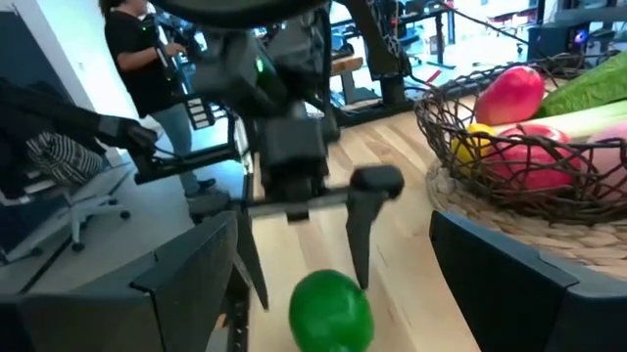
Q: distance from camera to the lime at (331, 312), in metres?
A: The camera is 0.230 metres from the lime at (331, 312).
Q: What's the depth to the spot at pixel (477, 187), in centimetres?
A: Somewhere near 37.5 centimetres.
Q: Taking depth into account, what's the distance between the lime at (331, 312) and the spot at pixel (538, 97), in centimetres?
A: Around 39.9 centimetres.
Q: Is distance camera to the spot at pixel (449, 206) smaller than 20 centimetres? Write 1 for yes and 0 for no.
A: 0
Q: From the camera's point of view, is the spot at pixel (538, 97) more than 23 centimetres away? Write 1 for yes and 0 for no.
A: 1
